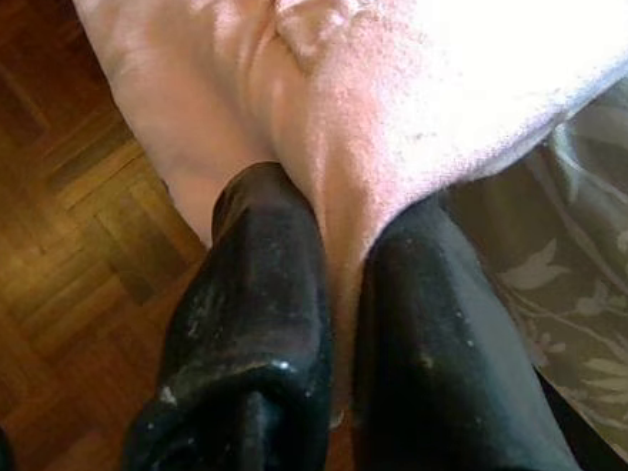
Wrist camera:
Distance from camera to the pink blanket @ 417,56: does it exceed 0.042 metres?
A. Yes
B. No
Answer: A.
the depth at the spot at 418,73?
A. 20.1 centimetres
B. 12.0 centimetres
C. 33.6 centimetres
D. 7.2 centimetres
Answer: D.
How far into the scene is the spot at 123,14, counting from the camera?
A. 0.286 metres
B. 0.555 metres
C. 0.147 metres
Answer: C.
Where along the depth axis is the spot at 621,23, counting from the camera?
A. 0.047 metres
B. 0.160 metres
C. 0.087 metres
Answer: C.
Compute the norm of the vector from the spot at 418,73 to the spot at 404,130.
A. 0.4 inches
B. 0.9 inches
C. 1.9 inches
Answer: A.
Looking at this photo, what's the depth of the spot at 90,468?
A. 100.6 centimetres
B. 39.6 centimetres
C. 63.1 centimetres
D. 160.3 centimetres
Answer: C.
